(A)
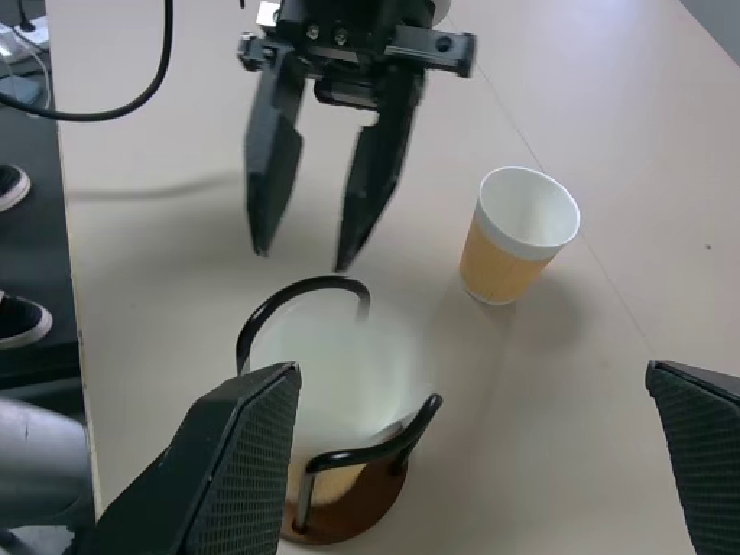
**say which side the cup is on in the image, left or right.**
right

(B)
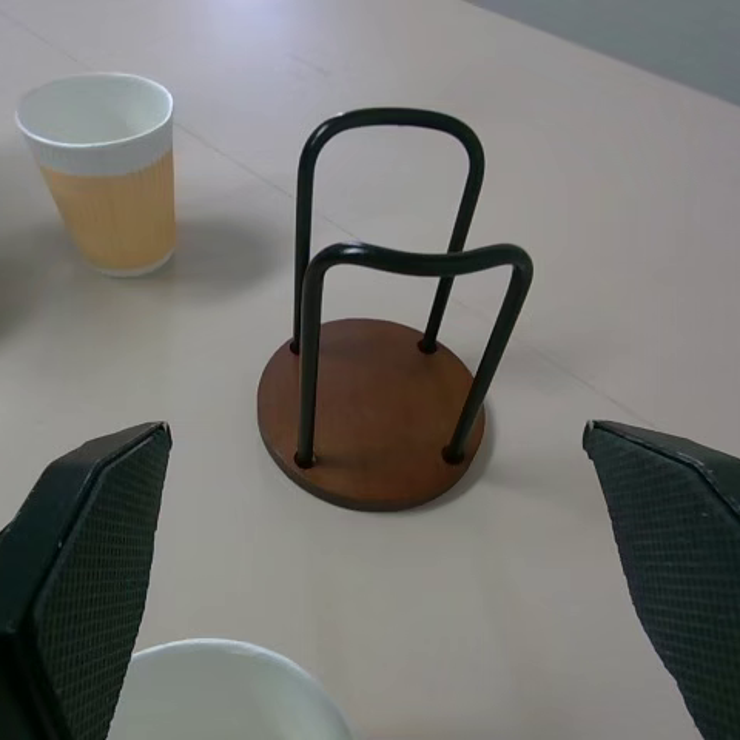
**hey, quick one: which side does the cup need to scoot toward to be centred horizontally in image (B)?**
right

